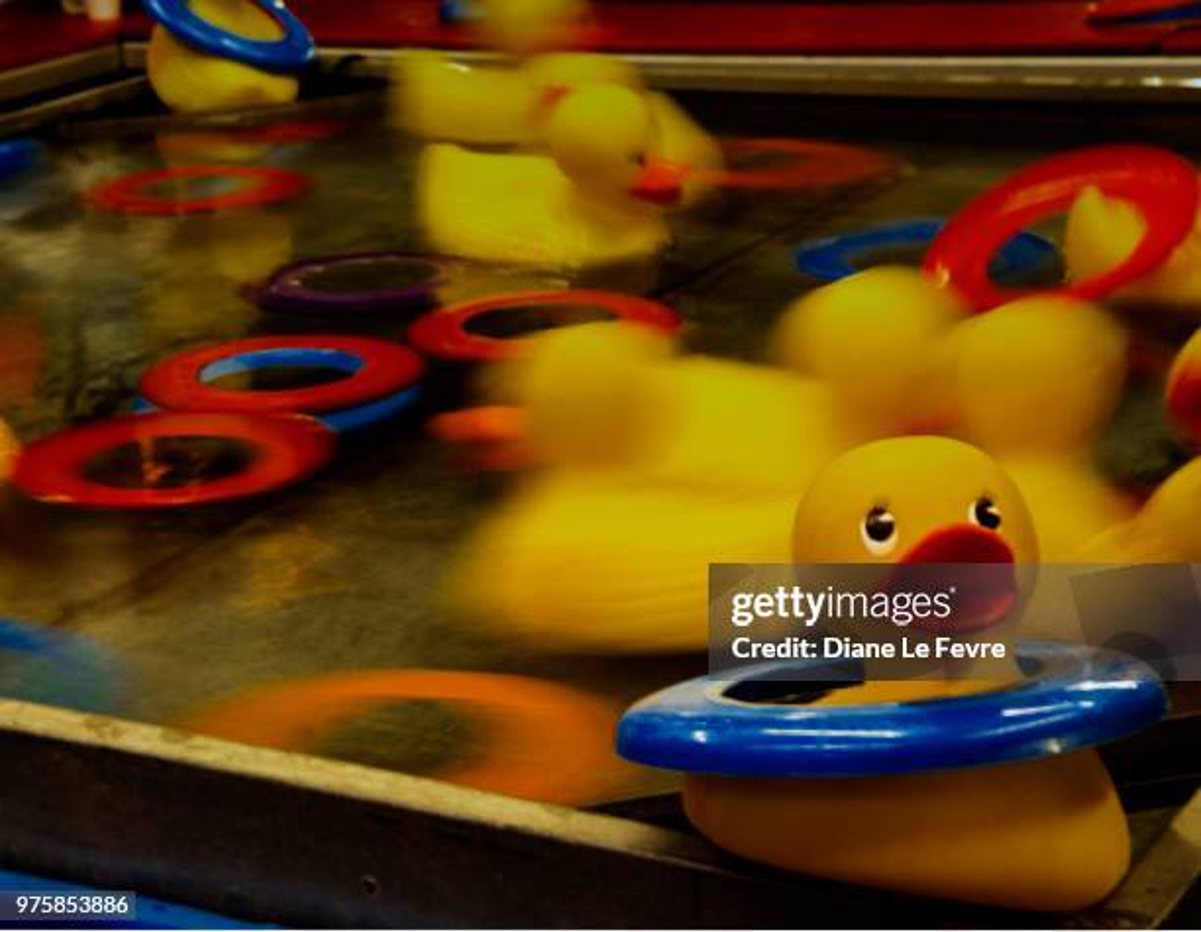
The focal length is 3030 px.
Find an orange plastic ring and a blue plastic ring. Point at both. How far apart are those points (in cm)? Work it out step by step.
Orange plastic ring: at (505, 709), depth ≈ 122.7 cm
Blue plastic ring: at (897, 728), depth ≈ 100.0 cm
Offset across the image ≈ 13.7 cm
Depth offset = 122.7 - 100.0 = 22.7 cm
Total distance = sqrt(offset across the image^2 + depth offset^2) = sqrt(13.7^2 + 22.7^2) = 26.5 cm
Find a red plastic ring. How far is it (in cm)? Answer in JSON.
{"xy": [260, 475], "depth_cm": 148.1}
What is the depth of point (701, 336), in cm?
169.0
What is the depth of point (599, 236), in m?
1.84
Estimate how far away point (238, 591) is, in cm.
134.7
